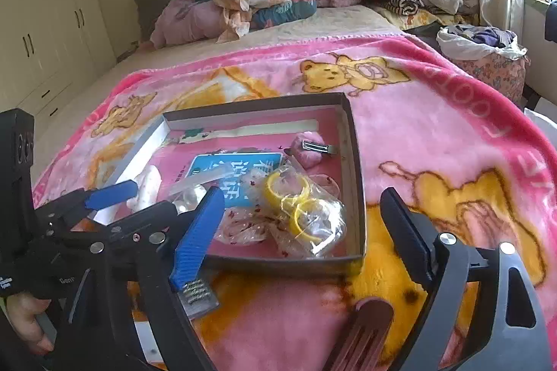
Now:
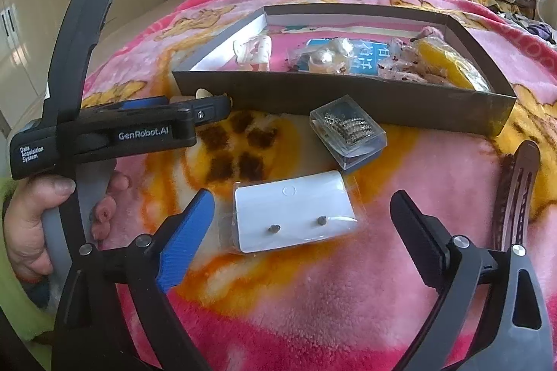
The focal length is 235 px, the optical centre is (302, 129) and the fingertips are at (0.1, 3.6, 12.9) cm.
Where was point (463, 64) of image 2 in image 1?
[308, 207]
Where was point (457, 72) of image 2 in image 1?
[294, 224]
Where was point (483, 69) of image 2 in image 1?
[350, 190]
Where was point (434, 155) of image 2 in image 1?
[270, 309]
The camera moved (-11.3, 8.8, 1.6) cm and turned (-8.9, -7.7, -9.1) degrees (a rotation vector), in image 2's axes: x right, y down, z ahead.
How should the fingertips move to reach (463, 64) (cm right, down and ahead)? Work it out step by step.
Same point in image 1: (308, 207)
Lens distortion: too large to triangulate
Depth: about 15.3 cm
Right of the camera: about 13.2 cm
Down from the camera: about -5.3 cm
Offset = (right, down, depth) - fingertips = (13.2, -5.3, 15.3) - (0.1, 3.6, 12.9) = (13.1, -8.9, 2.4) cm
If I closed now, would that point be between the fingertips? no
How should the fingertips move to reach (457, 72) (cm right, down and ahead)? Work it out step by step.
Same point in image 1: (294, 224)
Lens distortion: too large to triangulate
Depth: about 14.9 cm
Right of the camera: about 12.0 cm
Down from the camera: about -4.4 cm
Offset = (right, down, depth) - fingertips = (12.0, -4.4, 14.9) - (0.1, 3.6, 12.9) = (11.9, -8.0, 2.0) cm
If I closed now, would that point be between the fingertips? no
